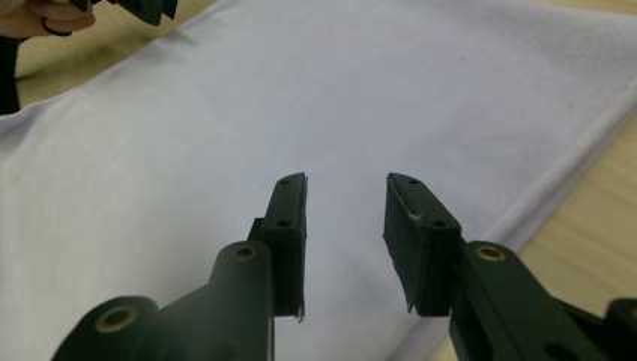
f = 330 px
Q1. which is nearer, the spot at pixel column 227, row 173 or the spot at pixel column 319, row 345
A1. the spot at pixel column 319, row 345

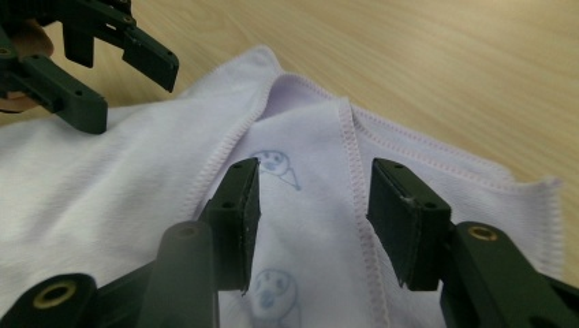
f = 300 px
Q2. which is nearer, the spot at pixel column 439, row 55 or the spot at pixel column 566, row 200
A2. the spot at pixel column 566, row 200

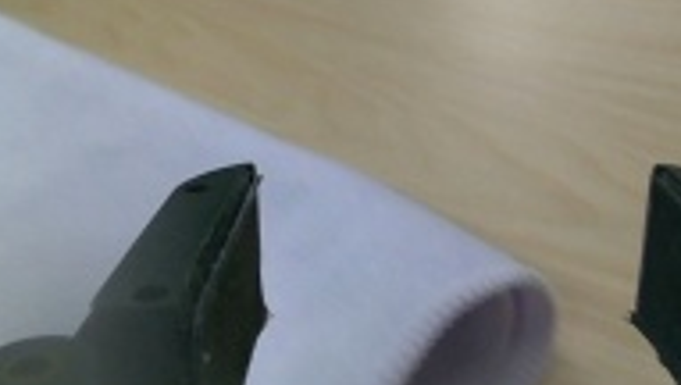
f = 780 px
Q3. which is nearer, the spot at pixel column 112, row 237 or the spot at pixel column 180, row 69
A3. the spot at pixel column 112, row 237

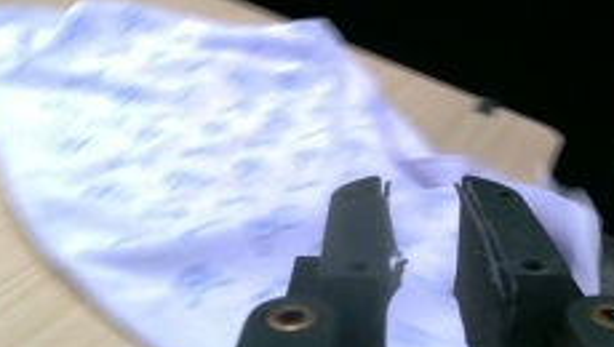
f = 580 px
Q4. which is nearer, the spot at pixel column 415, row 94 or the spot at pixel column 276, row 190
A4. the spot at pixel column 276, row 190

